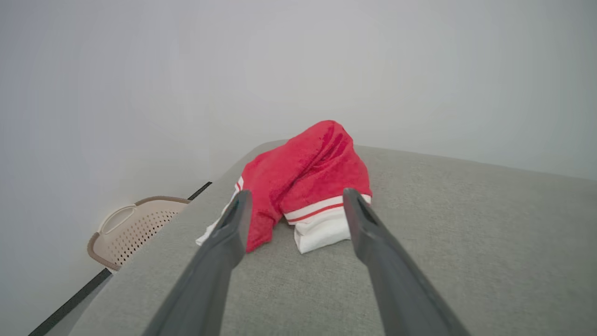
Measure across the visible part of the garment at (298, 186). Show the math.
True size ≈ 13.0 cm
Edge pixels: (285, 144), (318, 247)
Size in the image = √((318 − 285)² + (247 − 144)²) = 108 px
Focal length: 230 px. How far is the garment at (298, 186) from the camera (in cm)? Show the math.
Depth = focal length × true size / size in the image = 230 × 13.0 / 108 = 27.7 cm
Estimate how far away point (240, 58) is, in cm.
64.5
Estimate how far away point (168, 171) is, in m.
0.810
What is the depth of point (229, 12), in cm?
58.7
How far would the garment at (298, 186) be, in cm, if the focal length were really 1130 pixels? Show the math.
Depth = focal length × true size / size in the image = 1130 × 13.0 / 108 = 136.0 cm
